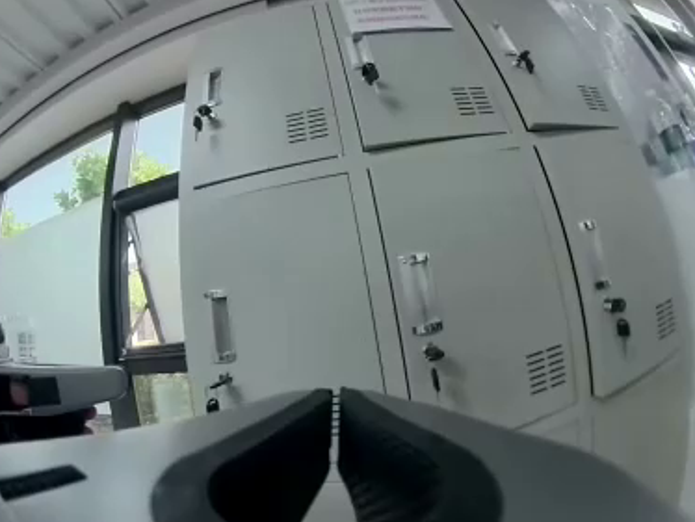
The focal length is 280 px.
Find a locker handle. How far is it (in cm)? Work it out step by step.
Position in the image: (413, 264)
Edges: (411, 252), (428, 332)
Apparent size = sqrt((428 - 411)^2 + (332 - 252)^2) = 82 px
Physical size ≈ 11.2 cm
Distance = focal length * physical size / apparent size = 280 * 11.2 / 82 = 38.2 cm
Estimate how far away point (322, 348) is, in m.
0.373
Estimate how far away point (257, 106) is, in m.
0.463
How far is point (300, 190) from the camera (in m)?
0.422
